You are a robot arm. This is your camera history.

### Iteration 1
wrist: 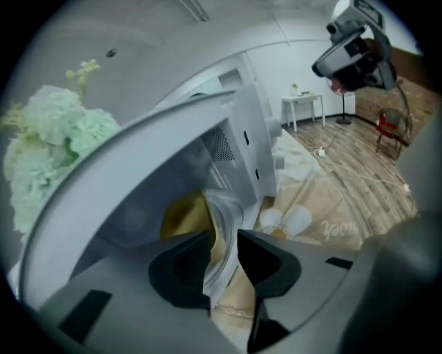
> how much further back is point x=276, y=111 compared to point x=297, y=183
Around 81.3 in

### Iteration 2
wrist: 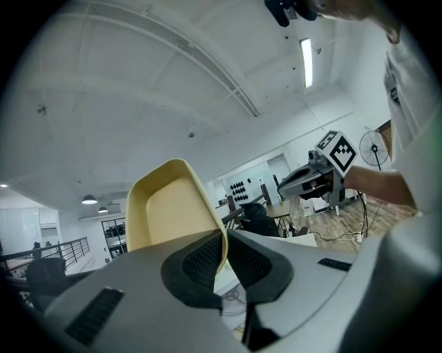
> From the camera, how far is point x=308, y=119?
Around 88.0 in
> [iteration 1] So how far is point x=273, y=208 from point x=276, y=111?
Around 121.4 in
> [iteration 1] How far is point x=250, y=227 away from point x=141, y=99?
Around 172.9 in
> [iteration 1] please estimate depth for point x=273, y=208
Around 9.6 in
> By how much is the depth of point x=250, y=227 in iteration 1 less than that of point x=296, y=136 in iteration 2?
90.3 in
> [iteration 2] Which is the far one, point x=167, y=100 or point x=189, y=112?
Point x=189, y=112
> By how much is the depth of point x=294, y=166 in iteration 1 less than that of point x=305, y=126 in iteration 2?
78.6 in
